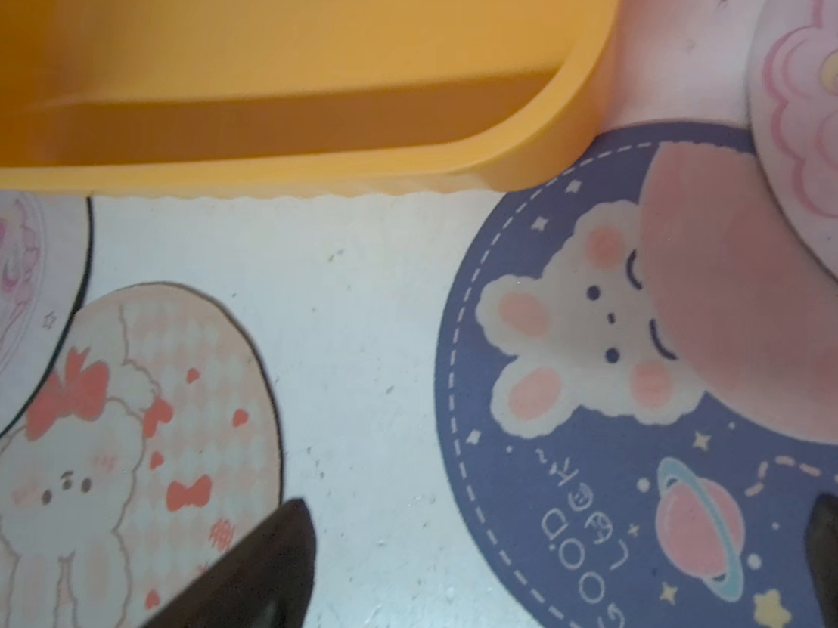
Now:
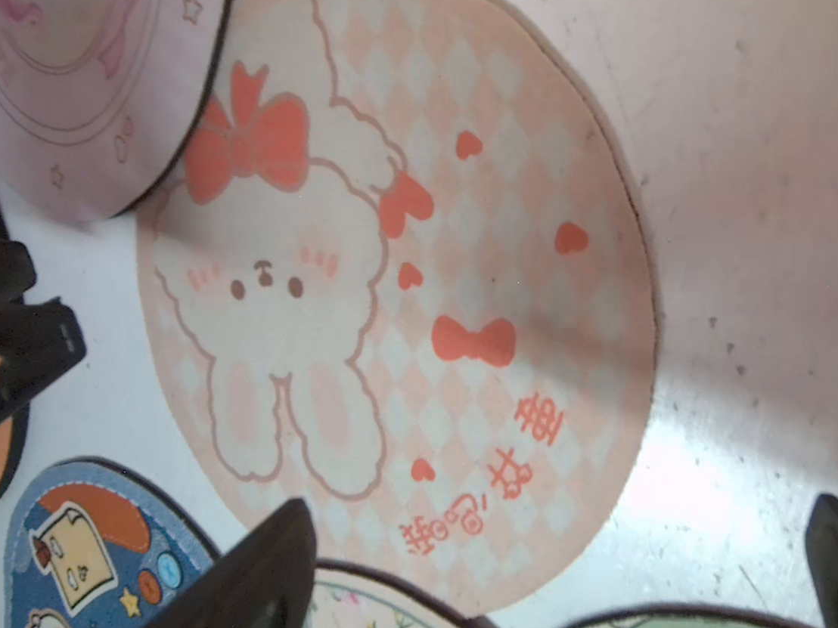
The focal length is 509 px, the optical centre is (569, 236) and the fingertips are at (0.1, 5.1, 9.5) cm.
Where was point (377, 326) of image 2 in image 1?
[134, 499]
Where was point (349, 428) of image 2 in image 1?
[108, 582]
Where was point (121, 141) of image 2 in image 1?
out of view
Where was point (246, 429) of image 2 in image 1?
[34, 609]
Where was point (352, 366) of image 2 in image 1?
[115, 533]
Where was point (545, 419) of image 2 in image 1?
[224, 535]
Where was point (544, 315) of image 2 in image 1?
[226, 466]
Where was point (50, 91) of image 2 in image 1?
out of view
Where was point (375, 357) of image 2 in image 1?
[130, 522]
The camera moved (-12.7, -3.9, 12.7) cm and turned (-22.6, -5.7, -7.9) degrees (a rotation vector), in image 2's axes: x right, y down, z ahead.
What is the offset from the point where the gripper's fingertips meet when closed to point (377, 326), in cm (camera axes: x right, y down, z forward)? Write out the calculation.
Match in image 1: (134, 499)
Lens distortion: small
With the camera's turn undone = (134, 499) rotated by (22.6, 5.7, 7.9) degrees = (233, 221)
Disparity in x = 233 - 377 = -144 px
Pixels from centre = 233 - 569 = -336 px
Depth = (focal length * move right - pixels from centre * move ahead) / disparity = (509 * (-12.7) - (-336) * 12.7) / (-144) = (-6464.3 - (-4267.2)) / (-144) = -2197.1 / (-144) = 15.3 cm
Right of the camera: about -5.7 cm
Down from the camera: about 2.5 cm
From the fingertips = (right, down, depth) - fingertips = (-5.7, 2.5, 15.3) - (0.1, 5.1, 9.5) = (-5.8, -2.6, 5.8) cm
Would closing now pinch that exact spot? no
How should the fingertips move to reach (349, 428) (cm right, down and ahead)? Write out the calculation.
Match in image 1: (108, 582)
Lens distortion: small, but non-square pixels can throw off triangulation
Depth by eye: about 15.8 cm
Right of the camera: about -6.8 cm
Down from the camera: about 5.5 cm
From the fingertips = (right, down, depth) - fingertips = (-6.8, 5.5, 15.8) - (0.1, 5.1, 9.5) = (-6.9, 0.4, 6.3) cm
Would closing now pinch that exact spot? no
